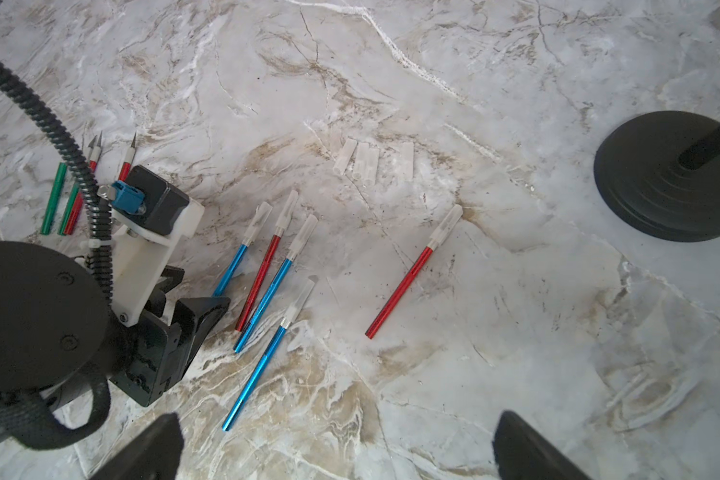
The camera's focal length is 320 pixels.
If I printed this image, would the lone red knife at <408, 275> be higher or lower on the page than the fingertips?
higher

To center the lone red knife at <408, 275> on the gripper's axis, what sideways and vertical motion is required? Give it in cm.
6.1 centimetres right; 6.4 centimetres down

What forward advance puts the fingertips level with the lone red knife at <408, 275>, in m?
0.189 metres

